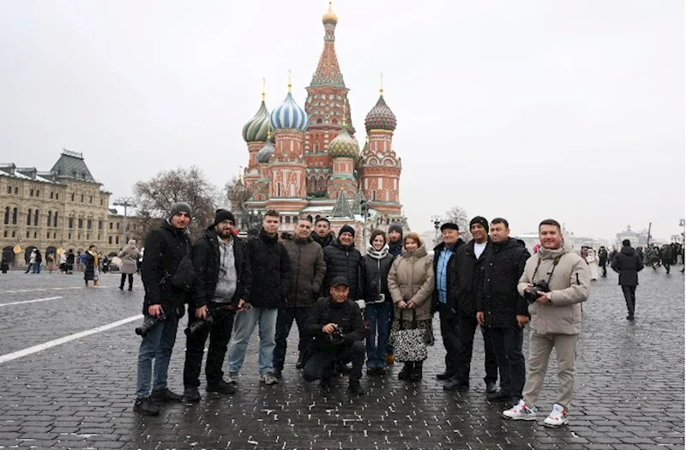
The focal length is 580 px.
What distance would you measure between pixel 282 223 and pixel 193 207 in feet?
31.9

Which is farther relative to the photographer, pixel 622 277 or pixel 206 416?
pixel 622 277

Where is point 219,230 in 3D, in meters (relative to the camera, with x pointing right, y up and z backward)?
(-1.30, -0.05, -6.14)

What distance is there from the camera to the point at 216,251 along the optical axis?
599 cm

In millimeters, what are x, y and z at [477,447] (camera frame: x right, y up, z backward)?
(1037, -1722, -4516)

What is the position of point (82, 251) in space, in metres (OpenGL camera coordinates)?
(-33.70, -3.44, -75.69)

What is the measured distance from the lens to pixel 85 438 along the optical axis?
15.0ft

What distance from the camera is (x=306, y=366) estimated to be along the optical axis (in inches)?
252

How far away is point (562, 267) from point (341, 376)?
304 centimetres

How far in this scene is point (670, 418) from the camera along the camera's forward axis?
17.4ft

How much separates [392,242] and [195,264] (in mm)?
2954

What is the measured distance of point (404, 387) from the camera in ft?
21.3

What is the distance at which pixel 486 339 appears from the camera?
6.48 m

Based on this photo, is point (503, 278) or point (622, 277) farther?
point (622, 277)

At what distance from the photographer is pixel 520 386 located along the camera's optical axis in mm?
5793

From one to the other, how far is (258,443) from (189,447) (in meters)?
0.52

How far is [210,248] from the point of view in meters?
5.95

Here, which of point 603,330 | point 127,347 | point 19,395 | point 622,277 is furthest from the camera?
point 622,277

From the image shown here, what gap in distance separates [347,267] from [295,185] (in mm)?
51118

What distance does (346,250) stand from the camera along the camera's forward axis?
7375 mm

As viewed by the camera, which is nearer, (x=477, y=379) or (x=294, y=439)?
(x=294, y=439)

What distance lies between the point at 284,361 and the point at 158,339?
2172mm

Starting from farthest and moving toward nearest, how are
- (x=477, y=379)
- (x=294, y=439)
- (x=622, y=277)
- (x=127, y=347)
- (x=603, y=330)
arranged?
(x=622, y=277) → (x=603, y=330) → (x=127, y=347) → (x=477, y=379) → (x=294, y=439)
